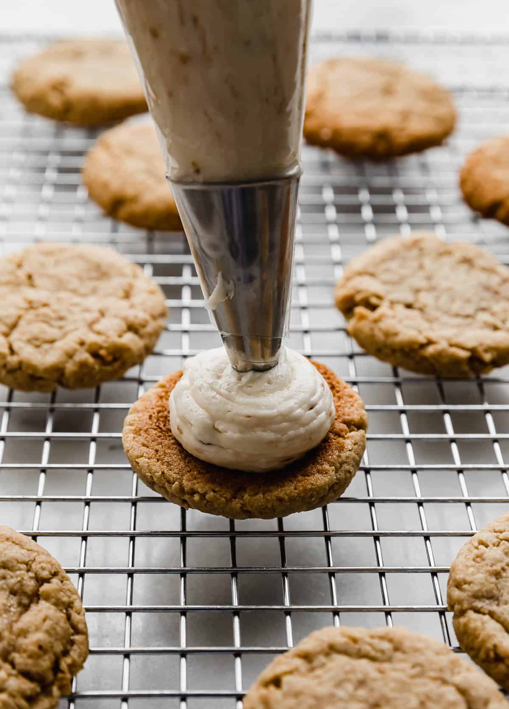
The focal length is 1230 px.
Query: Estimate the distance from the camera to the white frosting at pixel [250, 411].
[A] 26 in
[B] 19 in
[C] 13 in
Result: [C] 13 in
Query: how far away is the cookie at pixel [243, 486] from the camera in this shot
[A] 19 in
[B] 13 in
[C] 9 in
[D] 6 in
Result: [B] 13 in
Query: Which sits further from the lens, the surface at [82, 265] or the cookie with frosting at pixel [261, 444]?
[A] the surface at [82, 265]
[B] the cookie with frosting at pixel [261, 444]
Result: [A] the surface at [82, 265]
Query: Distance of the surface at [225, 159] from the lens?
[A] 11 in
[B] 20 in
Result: [A] 11 in
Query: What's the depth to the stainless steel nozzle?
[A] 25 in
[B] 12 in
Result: [B] 12 in
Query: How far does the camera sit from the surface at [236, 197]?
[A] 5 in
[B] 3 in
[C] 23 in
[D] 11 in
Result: [D] 11 in
